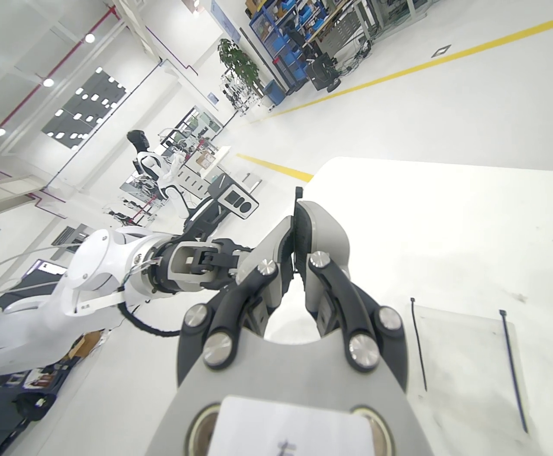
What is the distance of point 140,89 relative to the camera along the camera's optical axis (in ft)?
16.467

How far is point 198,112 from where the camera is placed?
5.504 meters

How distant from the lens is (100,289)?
0.220 m

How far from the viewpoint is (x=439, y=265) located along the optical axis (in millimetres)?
277

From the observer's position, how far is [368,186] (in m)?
0.462

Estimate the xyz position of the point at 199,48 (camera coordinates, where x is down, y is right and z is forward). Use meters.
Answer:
(-4.451, -2.527, 5.186)

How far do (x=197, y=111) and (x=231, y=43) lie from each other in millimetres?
1919

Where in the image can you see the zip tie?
[297, 191]

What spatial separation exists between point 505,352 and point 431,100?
1935 mm

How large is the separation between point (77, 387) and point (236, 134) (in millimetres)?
5743

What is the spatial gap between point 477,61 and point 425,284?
6.963 ft

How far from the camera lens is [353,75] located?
3026 millimetres

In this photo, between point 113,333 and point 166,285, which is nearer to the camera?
point 166,285

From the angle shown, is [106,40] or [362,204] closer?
[362,204]

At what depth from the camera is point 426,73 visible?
1.808 m

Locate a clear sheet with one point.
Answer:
(466,328)

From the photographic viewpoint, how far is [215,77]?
5.501 meters

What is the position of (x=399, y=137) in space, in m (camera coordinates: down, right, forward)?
(-0.617, 0.862, 1.551)
